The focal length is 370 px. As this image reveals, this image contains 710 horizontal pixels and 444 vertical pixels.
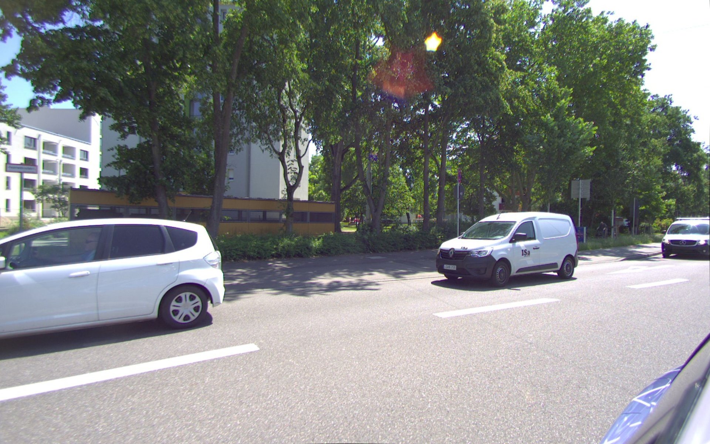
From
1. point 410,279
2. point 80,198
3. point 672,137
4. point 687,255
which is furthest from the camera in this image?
point 672,137

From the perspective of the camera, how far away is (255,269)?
10280mm

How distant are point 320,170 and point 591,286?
207ft

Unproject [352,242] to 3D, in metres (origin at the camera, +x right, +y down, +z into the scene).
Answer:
(0.10, 0.95, 14.85)

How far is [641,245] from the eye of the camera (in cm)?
2230

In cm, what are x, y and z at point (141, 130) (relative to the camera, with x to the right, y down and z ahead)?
(-615, -249, 1081)

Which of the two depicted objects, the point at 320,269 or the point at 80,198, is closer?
the point at 320,269

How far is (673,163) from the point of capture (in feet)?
133

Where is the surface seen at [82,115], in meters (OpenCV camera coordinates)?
(-7.11, -2.60, 9.73)

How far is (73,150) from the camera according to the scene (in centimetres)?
6025

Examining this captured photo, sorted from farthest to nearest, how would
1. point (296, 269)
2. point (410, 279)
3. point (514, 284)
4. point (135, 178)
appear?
point (135, 178) → point (296, 269) → point (410, 279) → point (514, 284)

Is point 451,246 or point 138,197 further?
point 138,197

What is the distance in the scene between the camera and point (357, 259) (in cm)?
1311

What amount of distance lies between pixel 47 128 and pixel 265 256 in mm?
73288

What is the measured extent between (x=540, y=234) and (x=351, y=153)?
44.0 ft

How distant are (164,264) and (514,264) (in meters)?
7.45

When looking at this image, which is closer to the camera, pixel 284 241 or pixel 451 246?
pixel 451 246

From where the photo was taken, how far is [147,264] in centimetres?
490

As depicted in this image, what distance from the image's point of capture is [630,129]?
31.4 meters

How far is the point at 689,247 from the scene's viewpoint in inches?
652

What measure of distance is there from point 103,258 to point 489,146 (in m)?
20.9

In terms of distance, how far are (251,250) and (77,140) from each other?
214ft

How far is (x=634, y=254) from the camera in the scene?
17.0m
